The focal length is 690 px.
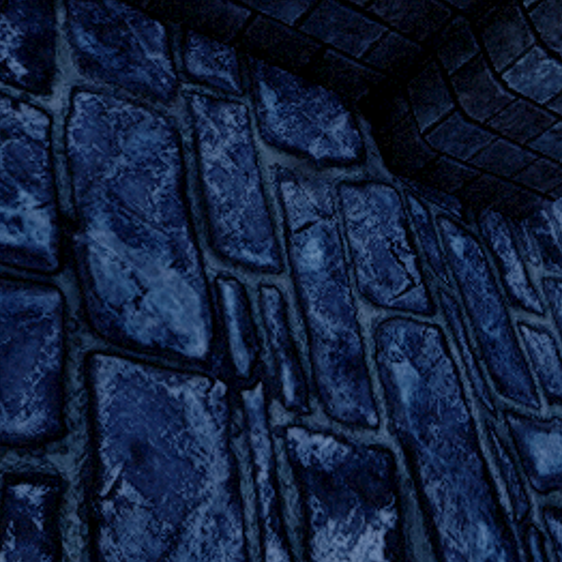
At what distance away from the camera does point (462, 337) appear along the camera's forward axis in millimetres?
2867

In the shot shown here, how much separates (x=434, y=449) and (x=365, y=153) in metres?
1.34

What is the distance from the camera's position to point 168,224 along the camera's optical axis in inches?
83.3

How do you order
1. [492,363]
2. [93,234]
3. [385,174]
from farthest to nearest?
1. [385,174]
2. [492,363]
3. [93,234]

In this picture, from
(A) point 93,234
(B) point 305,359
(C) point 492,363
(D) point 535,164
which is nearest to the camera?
(A) point 93,234

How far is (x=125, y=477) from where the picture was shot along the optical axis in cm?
160

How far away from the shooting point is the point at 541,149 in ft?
10.7

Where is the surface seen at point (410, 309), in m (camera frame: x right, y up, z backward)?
(0.47, -0.11, -2.73)

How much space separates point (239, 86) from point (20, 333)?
1.53 m

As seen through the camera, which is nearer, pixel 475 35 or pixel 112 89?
pixel 112 89

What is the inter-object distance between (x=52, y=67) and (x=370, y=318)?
1.38m

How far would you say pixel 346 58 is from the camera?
3.06 meters

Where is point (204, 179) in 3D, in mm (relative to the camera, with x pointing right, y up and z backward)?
(-273, 345, -2335)

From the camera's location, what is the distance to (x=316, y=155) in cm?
286

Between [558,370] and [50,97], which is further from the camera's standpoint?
[558,370]

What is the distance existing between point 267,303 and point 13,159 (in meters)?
0.90

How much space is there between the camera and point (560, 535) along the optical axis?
103 inches

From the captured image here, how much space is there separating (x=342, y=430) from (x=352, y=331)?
401 mm

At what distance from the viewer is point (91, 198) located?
1.96 meters

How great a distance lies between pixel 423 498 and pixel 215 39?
74.6 inches

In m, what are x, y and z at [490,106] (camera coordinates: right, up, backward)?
(0.80, 0.69, -2.92)

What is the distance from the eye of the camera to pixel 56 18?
7.39 ft

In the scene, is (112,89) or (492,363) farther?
(492,363)
